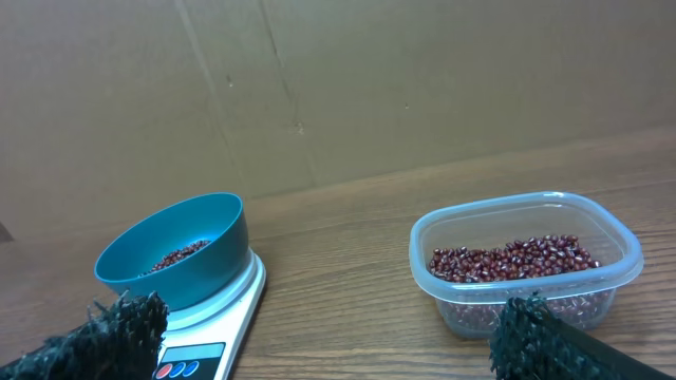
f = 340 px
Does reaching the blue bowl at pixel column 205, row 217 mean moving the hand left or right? left
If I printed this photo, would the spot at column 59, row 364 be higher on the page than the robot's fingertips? no
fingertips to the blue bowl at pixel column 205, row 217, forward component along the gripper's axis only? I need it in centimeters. 33.4
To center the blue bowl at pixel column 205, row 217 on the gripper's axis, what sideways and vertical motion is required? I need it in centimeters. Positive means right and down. [-17.9, 15.9]
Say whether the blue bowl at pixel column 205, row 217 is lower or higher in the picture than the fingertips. higher
